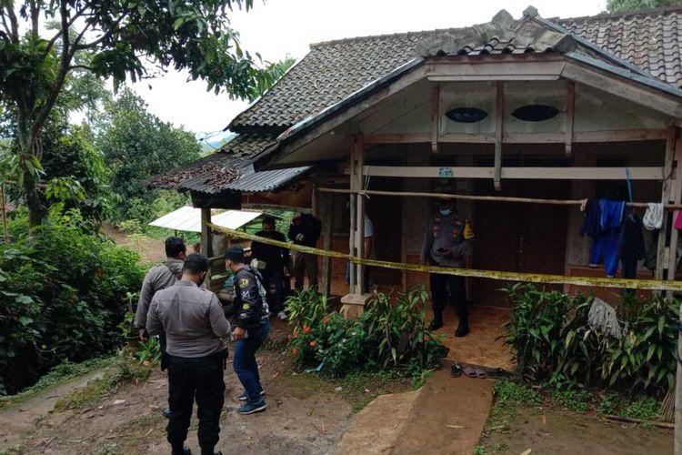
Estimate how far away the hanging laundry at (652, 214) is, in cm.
502.7
